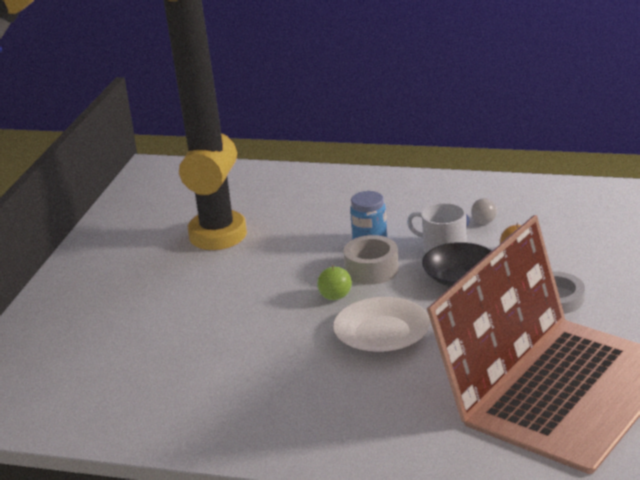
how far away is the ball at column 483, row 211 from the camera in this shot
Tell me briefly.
About 252 cm.
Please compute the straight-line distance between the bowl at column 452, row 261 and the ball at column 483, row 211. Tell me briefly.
Approximately 16 cm.
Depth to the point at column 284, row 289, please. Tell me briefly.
Estimated at 240 cm.
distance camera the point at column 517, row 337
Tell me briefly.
Maybe 211 cm.
